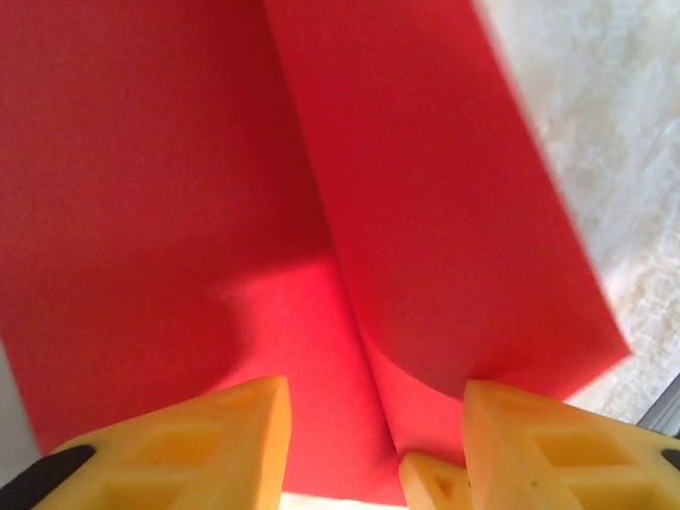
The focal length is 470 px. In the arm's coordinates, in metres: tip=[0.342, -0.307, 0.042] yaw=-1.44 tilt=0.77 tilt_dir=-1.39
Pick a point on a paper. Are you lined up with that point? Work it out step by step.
Paper: at (143, 178)
Where the gripper would land if lowered straight down: (307, 346)
Offset right in the image ≈ -0.026 m
Offset up in the image ≈ 0.046 m
Image right, in the arm's axes = (cos(yaw), sin(yaw)) = (cos(-1.44), sin(-1.44)) = (0.130, -0.991)
Image up, in the arm's axes = (-sin(yaw), cos(yaw)) = (0.991, 0.130)
Move = offset right × image right + offset up × image up = -0.026 × (0.130, -0.991) + 0.046 × (0.991, 0.130) = (0.042, 0.032) m
New position = tip + move = (0.342, -0.307) + (0.042, 0.032) = (0.384, -0.275) m
Length of the move = √(0.042² + 0.032²) = 0.053 m
Lined up (within 0.02 m)? 0.053 ≥ 0.02, so no
